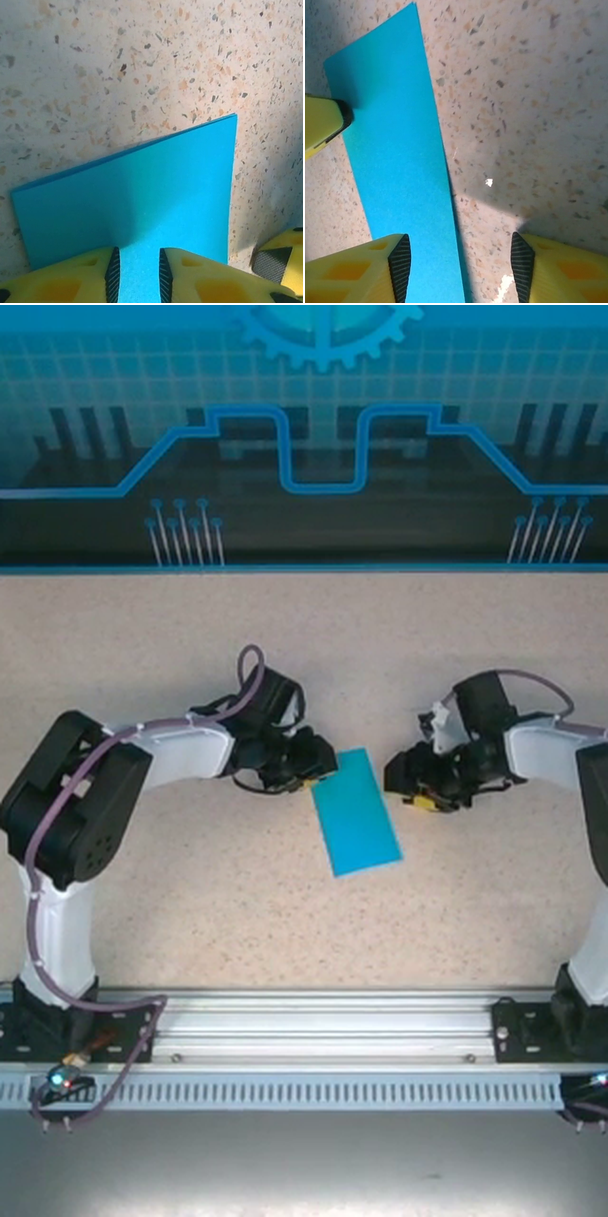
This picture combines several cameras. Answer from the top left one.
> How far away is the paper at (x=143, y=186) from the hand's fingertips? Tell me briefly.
The gap from the gripper tips to the paper at (x=143, y=186) is around 1.0 inches.
